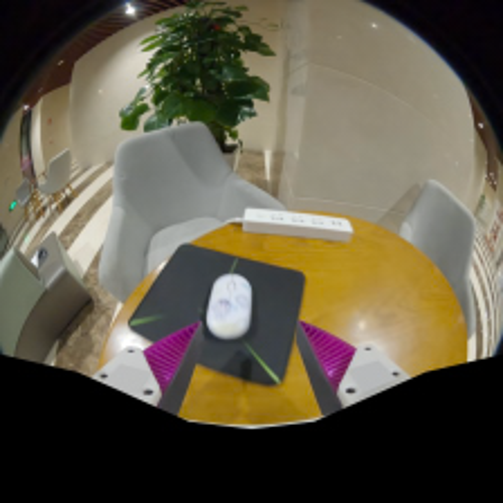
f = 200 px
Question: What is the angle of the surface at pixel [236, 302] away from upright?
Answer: roughly 84 degrees

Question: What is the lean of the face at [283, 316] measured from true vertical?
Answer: roughly 89 degrees

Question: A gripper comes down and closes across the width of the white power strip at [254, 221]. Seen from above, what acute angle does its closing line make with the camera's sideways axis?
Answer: roughly 87 degrees

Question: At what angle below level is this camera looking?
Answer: roughly 47 degrees

